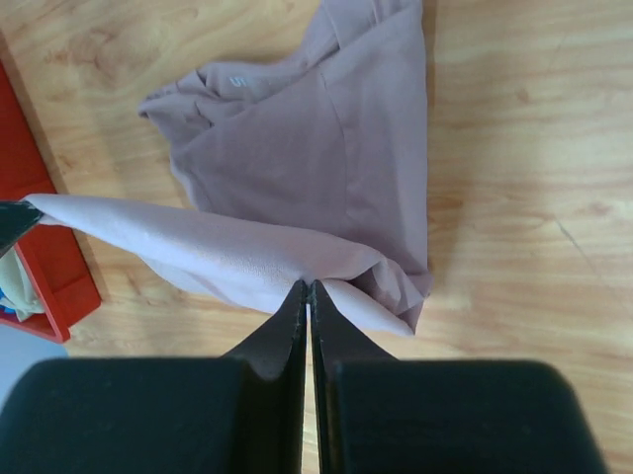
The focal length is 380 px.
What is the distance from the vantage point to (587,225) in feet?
0.78

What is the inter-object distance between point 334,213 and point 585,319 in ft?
0.63

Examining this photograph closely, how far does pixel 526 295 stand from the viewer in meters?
0.27

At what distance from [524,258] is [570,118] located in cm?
9.5

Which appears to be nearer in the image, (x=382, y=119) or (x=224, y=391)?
(x=224, y=391)

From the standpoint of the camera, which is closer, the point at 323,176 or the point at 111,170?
the point at 323,176

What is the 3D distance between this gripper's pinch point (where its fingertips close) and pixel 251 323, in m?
0.31

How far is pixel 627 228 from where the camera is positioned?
22.9cm

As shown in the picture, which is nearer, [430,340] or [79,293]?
[430,340]

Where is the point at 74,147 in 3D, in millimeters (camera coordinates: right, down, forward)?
(-289, -107, 462)

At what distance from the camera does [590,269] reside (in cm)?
24.7

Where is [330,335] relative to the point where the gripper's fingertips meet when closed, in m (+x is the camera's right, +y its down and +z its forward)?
(0.005, 0.003, -0.059)

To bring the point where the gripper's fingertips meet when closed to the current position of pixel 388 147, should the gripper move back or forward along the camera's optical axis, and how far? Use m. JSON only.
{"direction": "forward", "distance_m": 0.115}

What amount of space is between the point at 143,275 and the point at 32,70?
27.3cm

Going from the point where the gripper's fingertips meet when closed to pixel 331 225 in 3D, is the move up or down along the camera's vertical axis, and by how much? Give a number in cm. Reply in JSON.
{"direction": "up", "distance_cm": 2.8}

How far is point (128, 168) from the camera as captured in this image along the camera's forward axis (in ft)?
1.41

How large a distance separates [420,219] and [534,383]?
0.25m

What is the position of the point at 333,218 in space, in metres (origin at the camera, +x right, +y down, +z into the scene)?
(0.017, -0.013, 0.307)

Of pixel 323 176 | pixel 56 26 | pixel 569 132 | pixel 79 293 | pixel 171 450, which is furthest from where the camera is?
pixel 79 293

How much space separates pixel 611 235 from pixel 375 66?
0.18 metres

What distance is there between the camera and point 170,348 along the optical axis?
0.55 metres

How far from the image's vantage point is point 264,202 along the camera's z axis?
334 millimetres

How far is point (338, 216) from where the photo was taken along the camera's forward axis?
305 millimetres

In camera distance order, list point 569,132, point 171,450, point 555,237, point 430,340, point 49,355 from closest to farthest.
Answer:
point 171,450
point 569,132
point 555,237
point 430,340
point 49,355

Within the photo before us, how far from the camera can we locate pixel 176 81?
12.83 inches

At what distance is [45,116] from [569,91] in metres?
0.54

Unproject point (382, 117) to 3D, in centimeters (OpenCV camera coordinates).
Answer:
(4.7, -7.9, 25.7)
